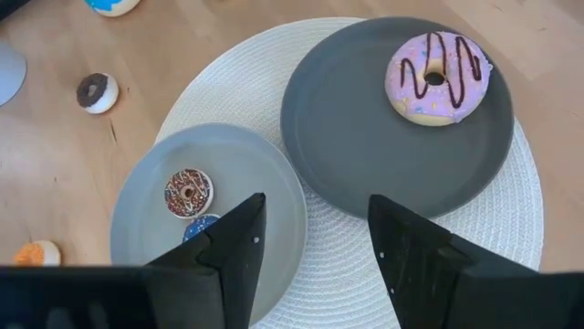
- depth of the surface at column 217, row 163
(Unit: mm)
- 302 mm.
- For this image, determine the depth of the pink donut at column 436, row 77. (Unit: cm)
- 26.3 cm.
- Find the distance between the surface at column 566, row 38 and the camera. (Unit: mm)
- 270 mm.
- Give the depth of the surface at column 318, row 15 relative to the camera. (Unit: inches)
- 13.1 in.
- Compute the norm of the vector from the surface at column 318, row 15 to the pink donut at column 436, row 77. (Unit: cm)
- 15.0 cm.
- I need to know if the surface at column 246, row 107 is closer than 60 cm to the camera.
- Yes.
